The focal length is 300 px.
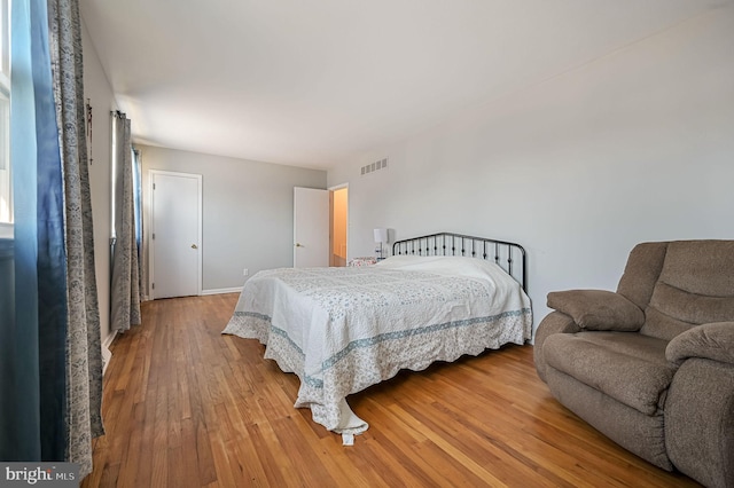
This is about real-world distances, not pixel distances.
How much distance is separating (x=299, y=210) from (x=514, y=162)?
162 inches

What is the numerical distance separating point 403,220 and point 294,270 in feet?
6.41

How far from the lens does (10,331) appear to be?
1091 millimetres

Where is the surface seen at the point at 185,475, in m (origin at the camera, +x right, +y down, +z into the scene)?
(-0.79, 1.01, 1.32)

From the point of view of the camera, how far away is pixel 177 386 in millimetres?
2090

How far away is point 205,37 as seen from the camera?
219 centimetres

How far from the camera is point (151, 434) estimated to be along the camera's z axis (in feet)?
5.21

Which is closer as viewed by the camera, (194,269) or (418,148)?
(418,148)

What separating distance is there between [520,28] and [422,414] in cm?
260

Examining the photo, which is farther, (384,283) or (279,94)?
(279,94)

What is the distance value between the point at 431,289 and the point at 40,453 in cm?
216

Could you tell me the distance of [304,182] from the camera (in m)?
6.21

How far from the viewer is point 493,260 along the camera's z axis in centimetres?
320

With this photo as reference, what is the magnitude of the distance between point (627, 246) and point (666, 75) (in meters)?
1.22

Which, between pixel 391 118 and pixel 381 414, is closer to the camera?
pixel 381 414

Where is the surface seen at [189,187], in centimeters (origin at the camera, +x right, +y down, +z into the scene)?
(-296, -95, 510)

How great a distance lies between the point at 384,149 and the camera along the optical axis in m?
4.82

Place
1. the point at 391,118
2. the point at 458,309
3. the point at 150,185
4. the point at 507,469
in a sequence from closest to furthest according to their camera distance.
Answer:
the point at 507,469 < the point at 458,309 < the point at 391,118 < the point at 150,185

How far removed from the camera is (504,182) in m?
3.12

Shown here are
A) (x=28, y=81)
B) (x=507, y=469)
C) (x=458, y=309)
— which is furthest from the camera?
(x=458, y=309)

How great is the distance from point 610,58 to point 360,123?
2.47 metres

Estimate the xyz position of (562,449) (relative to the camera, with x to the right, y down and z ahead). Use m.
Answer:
(0.96, 1.01, 1.50)

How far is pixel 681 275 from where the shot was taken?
1.84 metres
